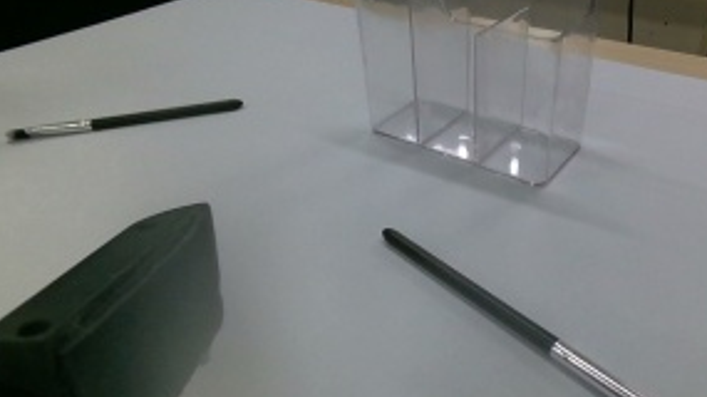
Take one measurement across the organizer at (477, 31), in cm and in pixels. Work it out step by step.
True span ≈ 13.1 cm
Edge pixels: (364, 55), (588, 82)
Apparent span = √((588 − 364)² + (82 − 55)²) = 226 px
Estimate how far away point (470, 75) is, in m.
0.29
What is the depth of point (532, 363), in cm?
20.4
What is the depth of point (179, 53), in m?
0.49
